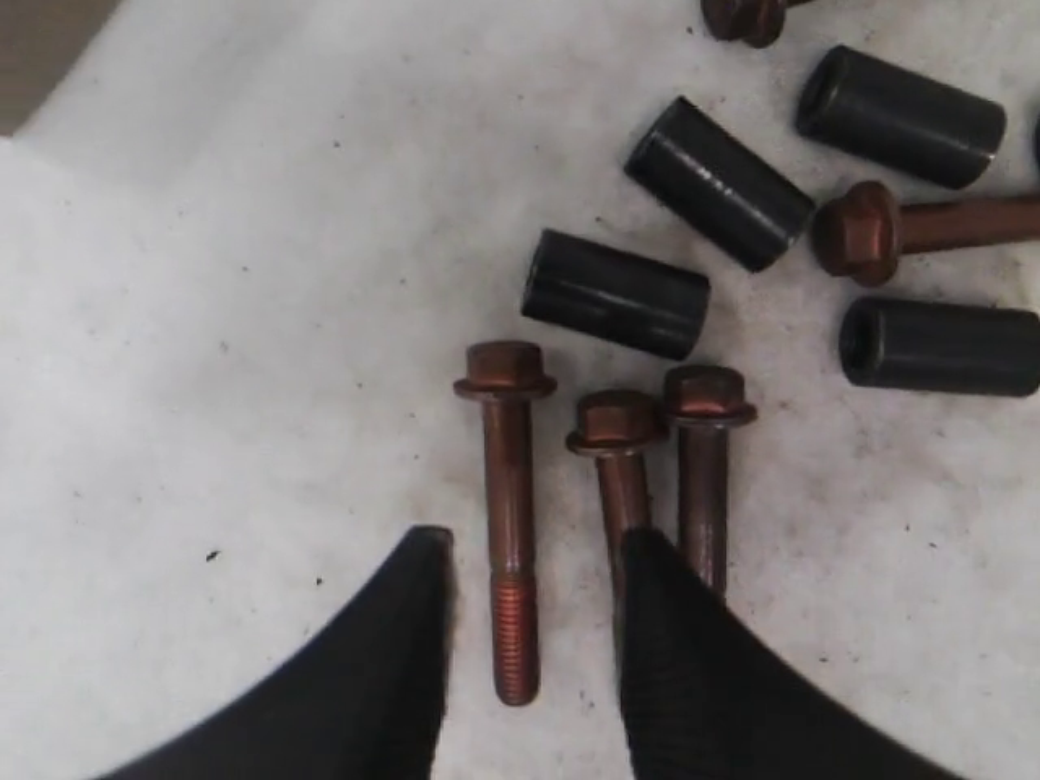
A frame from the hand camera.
A gripper closing on the sleeve needs an opening of about 17mm.
Measured from the camera, the sleeve is 150mm away.
A ruler laid along the sleeve would read about 34mm.
